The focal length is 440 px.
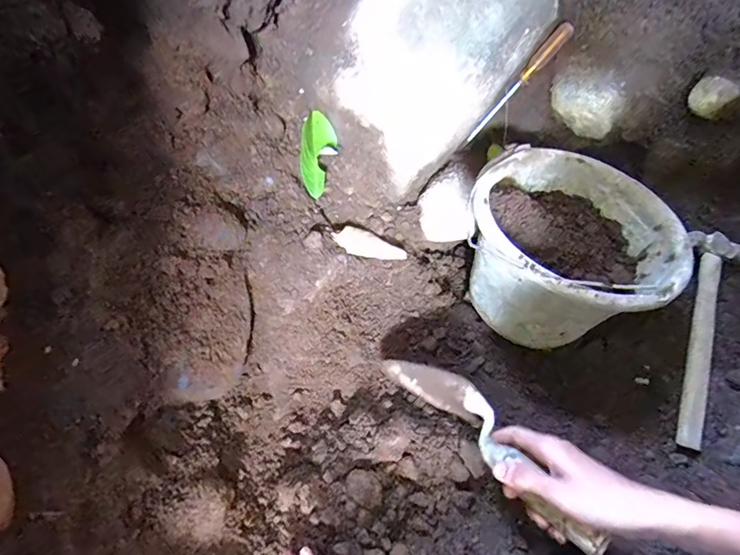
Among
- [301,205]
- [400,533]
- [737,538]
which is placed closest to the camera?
[737,538]

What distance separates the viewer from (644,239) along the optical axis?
0.534 meters

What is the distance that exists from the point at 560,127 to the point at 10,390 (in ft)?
2.249

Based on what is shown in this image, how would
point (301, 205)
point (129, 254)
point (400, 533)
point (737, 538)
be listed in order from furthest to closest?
point (301, 205) > point (400, 533) > point (129, 254) > point (737, 538)

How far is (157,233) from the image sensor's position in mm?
471

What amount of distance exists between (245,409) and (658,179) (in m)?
0.615

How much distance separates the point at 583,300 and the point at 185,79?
1.627ft

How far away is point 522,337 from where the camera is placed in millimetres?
564

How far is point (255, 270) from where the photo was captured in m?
0.526

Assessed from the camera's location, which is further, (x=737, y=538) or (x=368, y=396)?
(x=368, y=396)

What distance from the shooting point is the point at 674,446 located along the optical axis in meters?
0.503

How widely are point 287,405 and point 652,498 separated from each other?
15.14 inches

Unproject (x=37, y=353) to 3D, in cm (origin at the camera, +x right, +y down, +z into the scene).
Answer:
(-27.6, 6.4, 36.7)

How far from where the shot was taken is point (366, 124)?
60.4cm

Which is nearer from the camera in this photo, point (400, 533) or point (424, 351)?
point (400, 533)

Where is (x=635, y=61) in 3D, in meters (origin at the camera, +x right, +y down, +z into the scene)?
(0.330, -0.268, 0.544)

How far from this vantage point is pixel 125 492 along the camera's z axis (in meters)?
0.390

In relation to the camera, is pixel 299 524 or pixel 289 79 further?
pixel 289 79

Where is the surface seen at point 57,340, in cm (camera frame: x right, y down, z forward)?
(-26.7, 5.4, 37.8)

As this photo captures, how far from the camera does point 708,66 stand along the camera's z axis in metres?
0.531

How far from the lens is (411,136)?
1.940ft

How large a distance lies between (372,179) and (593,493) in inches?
17.36

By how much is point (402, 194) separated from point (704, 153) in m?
0.375
